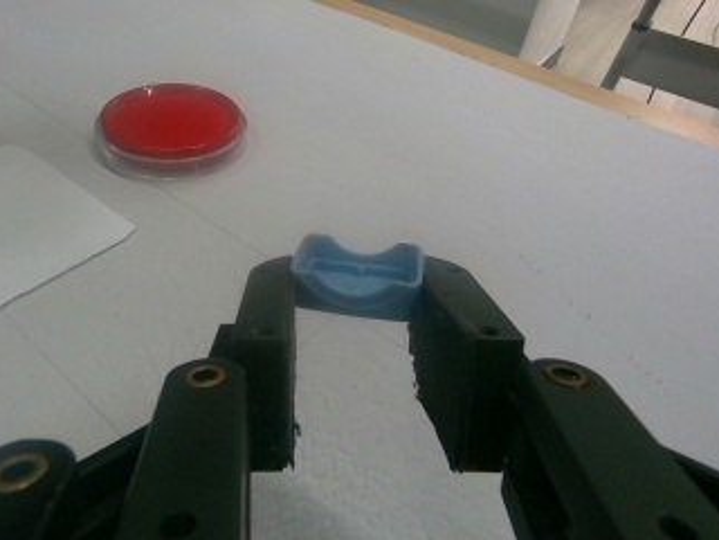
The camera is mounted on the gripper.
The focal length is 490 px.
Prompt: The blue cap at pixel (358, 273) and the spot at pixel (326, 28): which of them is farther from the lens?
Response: I think the spot at pixel (326, 28).

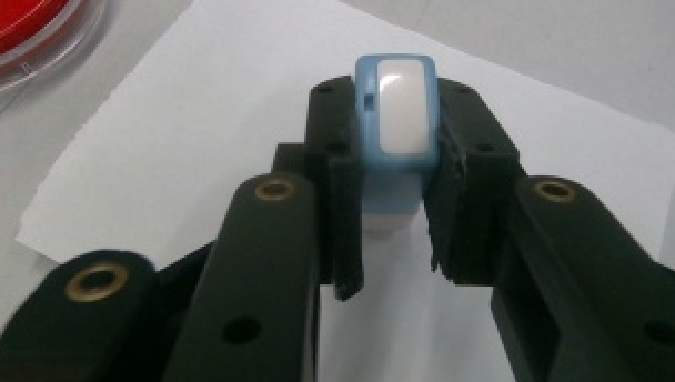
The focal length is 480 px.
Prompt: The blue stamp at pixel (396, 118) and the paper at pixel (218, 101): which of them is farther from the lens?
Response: I think the paper.

